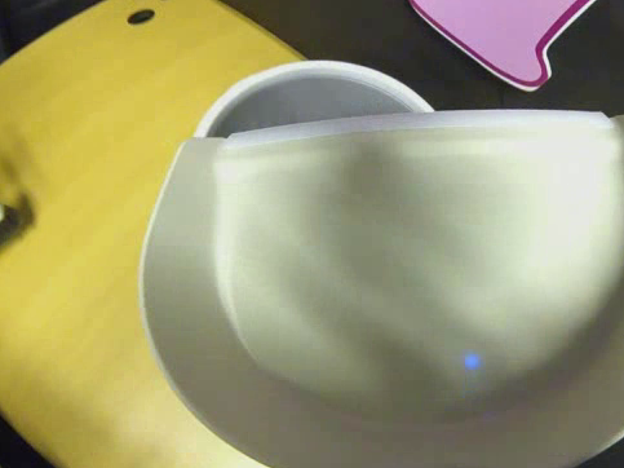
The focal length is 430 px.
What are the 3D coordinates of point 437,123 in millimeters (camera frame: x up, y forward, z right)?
(54, 162, 50)

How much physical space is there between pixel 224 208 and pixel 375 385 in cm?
11.0

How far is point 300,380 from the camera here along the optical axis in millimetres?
158

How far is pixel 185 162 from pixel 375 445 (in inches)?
6.09

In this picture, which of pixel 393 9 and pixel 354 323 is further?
pixel 393 9

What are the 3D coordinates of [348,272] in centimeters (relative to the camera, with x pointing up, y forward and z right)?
(-1.8, 17.0, 1.5)

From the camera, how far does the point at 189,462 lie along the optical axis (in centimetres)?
44.4

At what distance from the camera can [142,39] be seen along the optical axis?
0.642m

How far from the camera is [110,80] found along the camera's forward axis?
602mm

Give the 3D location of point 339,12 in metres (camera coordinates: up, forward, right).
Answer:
(0.294, 0.423, 0.012)

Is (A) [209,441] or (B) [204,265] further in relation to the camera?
(A) [209,441]

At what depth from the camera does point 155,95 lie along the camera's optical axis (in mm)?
603

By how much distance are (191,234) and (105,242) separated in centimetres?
41.4

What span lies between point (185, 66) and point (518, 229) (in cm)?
65.4

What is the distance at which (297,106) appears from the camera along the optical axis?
0.392m

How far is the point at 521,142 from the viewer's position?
5.95 inches

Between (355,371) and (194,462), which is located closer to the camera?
(355,371)

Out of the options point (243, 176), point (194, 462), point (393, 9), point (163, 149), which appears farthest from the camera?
point (163, 149)

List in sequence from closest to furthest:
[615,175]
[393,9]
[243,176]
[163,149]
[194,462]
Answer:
[615,175], [243,176], [393,9], [194,462], [163,149]

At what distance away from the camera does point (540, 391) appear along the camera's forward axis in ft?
0.412

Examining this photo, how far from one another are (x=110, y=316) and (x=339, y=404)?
44.4cm

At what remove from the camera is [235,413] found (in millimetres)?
132

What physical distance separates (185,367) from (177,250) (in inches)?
2.22
